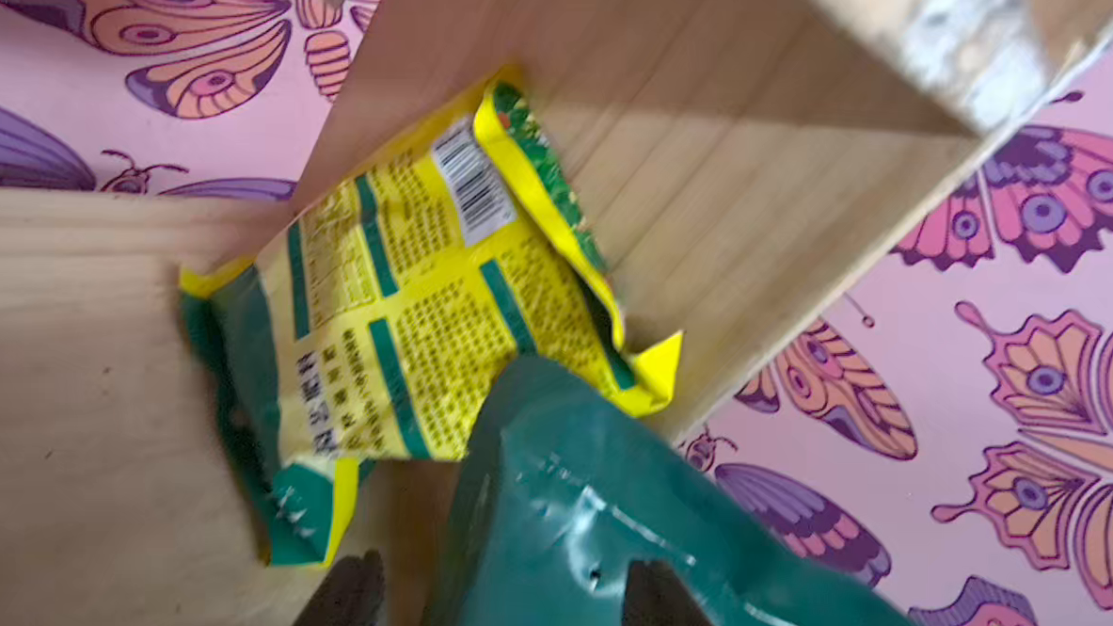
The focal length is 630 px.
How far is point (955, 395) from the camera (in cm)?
48.2
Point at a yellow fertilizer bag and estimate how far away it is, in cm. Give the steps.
Position in the image: (438, 270)
Edges: (231, 461), (590, 233)
Size in the image = sqrt((590 - 231)^2 + (461 - 233)^2) = 425 px
True size ≈ 13.6 cm
Depth = focal length * true size / size in the image = 630 * 13.6 / 425 = 20.2 cm
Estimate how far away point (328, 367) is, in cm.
18.8
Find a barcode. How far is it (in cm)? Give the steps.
Position in the image: (476, 187)
Edges: (451, 127), (492, 231)
Size in the image = sqrt((492 - 451)^2 + (231 - 127)^2) = 112 px
True size ≈ 3.5 cm
Depth = focal length * true size / size in the image = 630 * 3.5 / 112 = 19.7 cm
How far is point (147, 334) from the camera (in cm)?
21.8
